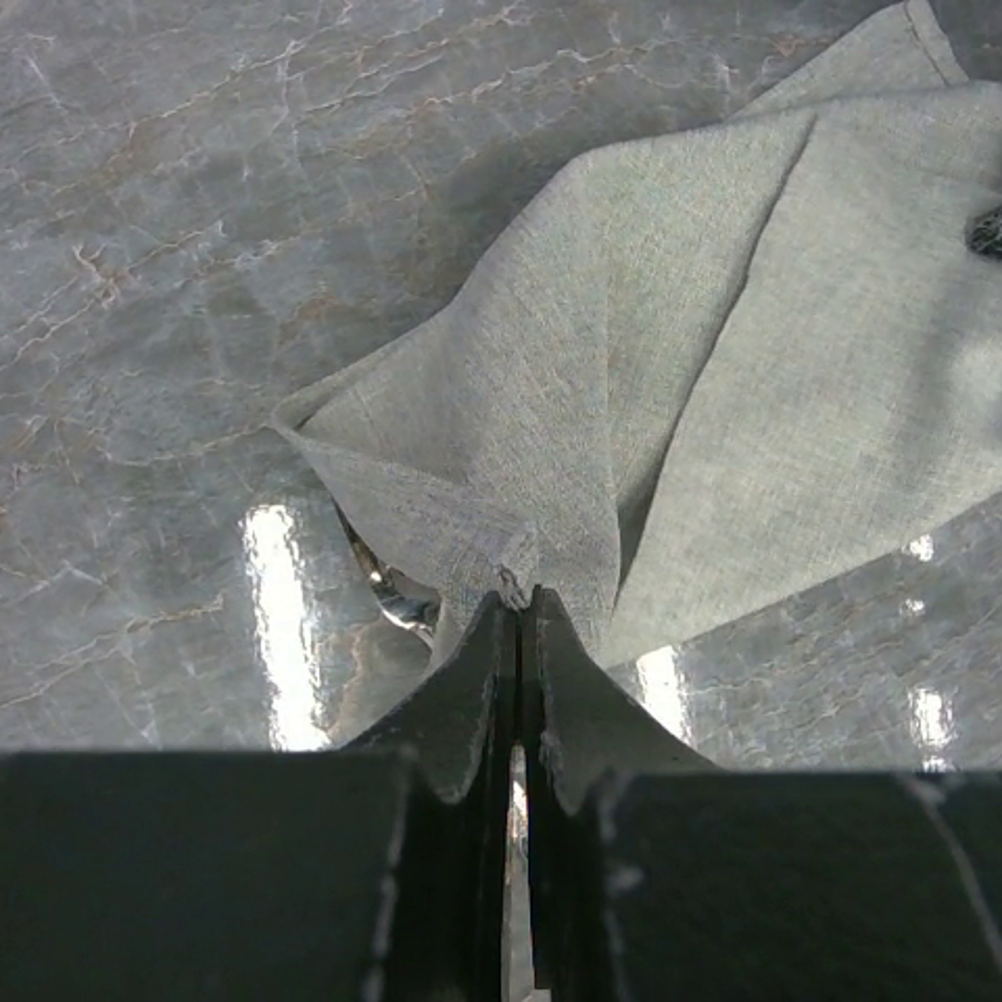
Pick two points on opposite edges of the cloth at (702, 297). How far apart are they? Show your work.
Real size ~ 17.9 cm
Opposite edges: (629, 145), (835, 573)
Size in the image = sqrt((835 - 629)**2 + (573 - 145)**2) = 475 px
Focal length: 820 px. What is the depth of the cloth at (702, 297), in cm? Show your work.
Distance = focal length * real size / size in the image = 820 * 17.9 / 475 = 30.9 cm
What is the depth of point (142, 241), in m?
0.287
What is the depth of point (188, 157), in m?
0.289
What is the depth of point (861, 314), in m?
0.321
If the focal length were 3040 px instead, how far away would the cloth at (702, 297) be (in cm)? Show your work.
Distance = focal length * real size / size in the image = 3040 * 17.9 / 475 = 114.6 cm
